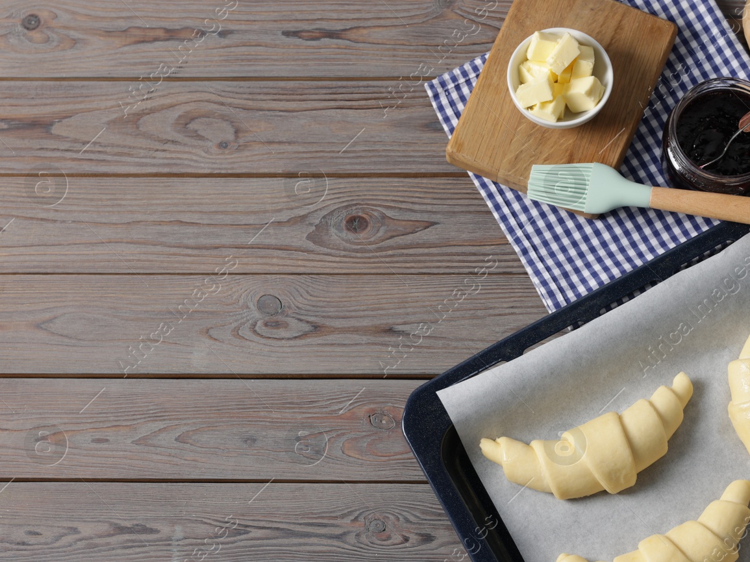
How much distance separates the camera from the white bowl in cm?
61.9cm, roughly.
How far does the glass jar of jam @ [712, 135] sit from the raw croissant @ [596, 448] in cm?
Somewhere around 22.4cm.
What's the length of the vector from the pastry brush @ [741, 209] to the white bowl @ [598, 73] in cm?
Somewhere around 13.9cm.
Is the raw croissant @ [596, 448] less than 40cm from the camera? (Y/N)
N
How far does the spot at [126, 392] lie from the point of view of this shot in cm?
67.0cm from the camera.
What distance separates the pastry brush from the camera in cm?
Estimated at 57.4cm.
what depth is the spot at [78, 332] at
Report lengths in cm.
67.5cm.
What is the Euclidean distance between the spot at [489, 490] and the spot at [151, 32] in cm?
That's roughly 44.2cm.
